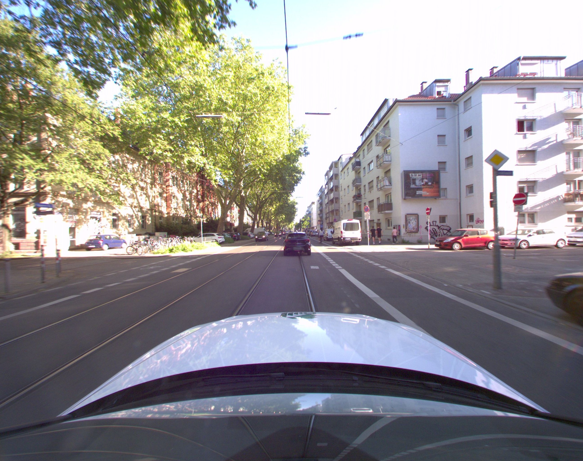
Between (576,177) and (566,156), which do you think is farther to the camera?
(566,156)

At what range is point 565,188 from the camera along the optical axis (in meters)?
19.3

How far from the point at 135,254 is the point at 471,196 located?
2937cm

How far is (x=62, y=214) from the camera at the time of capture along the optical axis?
65.4ft

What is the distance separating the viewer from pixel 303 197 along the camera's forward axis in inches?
1825

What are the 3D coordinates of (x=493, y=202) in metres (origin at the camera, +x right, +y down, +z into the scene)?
(17.38, -2.29, 19.20)

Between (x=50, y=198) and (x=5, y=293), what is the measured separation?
18416 millimetres

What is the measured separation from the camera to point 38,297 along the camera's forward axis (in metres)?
5.83

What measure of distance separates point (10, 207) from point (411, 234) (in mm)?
32964

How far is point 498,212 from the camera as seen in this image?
19173 mm

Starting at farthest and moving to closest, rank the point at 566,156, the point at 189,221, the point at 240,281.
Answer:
the point at 189,221 > the point at 566,156 > the point at 240,281

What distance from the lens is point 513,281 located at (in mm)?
6351

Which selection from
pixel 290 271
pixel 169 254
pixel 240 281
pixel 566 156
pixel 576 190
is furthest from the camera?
pixel 566 156

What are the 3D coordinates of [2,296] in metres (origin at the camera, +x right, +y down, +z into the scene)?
(-8.23, 1.85, 6.12)

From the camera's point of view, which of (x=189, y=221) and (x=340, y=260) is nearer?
(x=340, y=260)

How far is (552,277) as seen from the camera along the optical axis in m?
4.00

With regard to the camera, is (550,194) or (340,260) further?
(550,194)

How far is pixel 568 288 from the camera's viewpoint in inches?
151

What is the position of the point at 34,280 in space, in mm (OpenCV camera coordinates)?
(-9708, 1875, 8111)

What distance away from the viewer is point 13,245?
16.0 m

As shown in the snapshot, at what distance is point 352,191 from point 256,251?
91.6ft

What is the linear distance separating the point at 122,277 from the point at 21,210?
20.7m

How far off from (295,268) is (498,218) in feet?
68.3
